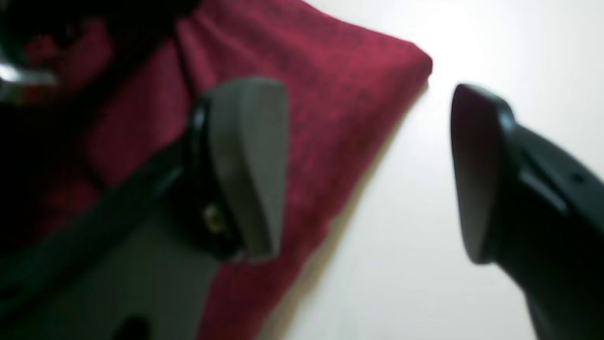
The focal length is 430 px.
The spot at (303, 30) sits 231 millimetres from the camera.
The t-shirt seen at (304, 66) sits 222 millimetres from the camera.
distance from the spot at (484, 210) to the t-shirt seen at (304, 66) is roughly 156 millimetres
Comparing the spot at (484, 210) and the spot at (259, 297), the more distant object is the spot at (259, 297).
The camera is separated from the spot at (558, 74) by 200 millimetres.
In this image, the depth of the spot at (373, 332) is roughly 184 millimetres.
Measured in 3D, the distance from the spot at (328, 86) to the spot at (259, 297) is 104 millimetres.
From where the picture was taken, the spot at (325, 228) is about 198 millimetres away.
